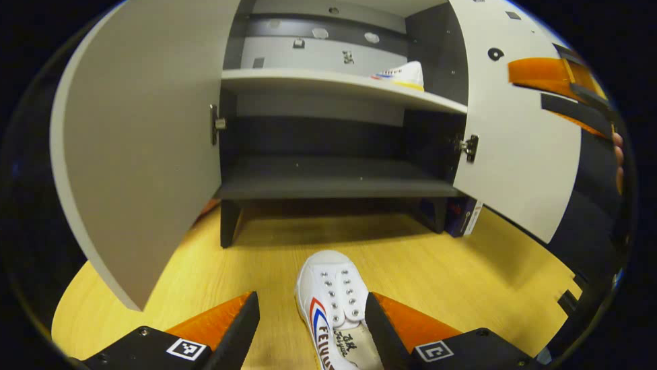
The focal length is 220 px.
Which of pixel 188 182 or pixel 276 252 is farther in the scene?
pixel 276 252

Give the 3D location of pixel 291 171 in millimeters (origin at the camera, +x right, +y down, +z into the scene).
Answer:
(-72, -30, 412)

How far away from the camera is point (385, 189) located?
1.179 ft

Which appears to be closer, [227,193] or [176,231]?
[176,231]

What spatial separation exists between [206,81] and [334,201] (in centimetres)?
45.1

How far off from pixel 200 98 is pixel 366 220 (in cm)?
42.5

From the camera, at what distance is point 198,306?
0.210 metres

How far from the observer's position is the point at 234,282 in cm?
27.0

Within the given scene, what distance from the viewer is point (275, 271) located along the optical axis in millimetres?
309

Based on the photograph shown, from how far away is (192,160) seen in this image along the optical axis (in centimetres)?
18.6

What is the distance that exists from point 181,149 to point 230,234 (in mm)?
239

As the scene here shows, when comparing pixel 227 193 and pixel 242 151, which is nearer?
pixel 227 193

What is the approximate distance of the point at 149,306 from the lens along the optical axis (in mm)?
179

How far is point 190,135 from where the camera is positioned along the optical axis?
0.175 metres

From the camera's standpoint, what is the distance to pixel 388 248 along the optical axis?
386mm

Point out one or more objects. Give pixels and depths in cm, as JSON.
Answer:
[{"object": "grey shoe cabinet", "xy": [328, 176], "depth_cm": 40.1}, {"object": "pale wooden floor", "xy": [468, 270], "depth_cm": 31.7}]

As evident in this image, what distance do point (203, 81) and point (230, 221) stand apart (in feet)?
0.859

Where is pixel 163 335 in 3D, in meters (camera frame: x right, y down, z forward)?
(-0.075, 0.076, 0.051)
